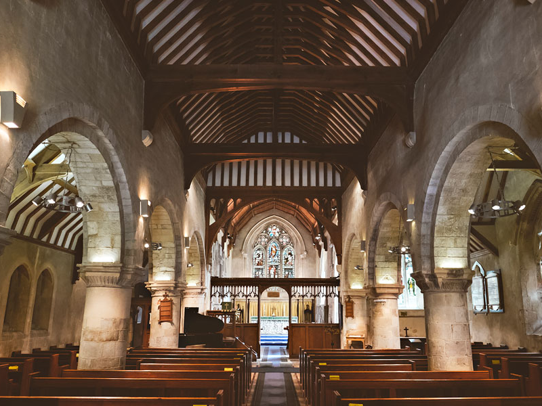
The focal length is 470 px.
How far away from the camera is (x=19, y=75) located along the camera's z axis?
4278 mm

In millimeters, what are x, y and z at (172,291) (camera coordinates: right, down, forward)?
(-2308, 2087, 11163)

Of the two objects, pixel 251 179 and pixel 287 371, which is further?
pixel 251 179

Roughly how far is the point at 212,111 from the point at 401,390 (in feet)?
27.2

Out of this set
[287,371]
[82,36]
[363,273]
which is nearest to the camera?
[82,36]

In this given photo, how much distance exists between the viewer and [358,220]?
41.9 feet

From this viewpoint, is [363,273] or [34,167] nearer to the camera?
[34,167]

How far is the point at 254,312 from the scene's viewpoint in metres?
24.1

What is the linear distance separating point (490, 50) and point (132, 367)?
697 cm

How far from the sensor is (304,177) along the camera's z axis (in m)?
15.5

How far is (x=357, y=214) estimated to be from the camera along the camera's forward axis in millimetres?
12847

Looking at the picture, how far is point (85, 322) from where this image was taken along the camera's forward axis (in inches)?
274

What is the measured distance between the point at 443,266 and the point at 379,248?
166 inches

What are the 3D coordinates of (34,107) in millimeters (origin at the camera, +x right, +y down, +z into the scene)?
(-2232, -907, 4528)

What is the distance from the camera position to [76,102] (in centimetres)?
543

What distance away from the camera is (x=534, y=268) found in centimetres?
1077

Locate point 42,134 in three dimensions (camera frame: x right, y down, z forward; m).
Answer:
(-2.21, -0.66, 4.63)

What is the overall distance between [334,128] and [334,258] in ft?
26.6

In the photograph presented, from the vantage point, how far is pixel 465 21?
597cm

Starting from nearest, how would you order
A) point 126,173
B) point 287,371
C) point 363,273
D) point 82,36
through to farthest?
1. point 82,36
2. point 126,173
3. point 287,371
4. point 363,273

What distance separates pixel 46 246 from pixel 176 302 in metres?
3.55

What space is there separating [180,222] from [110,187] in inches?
177
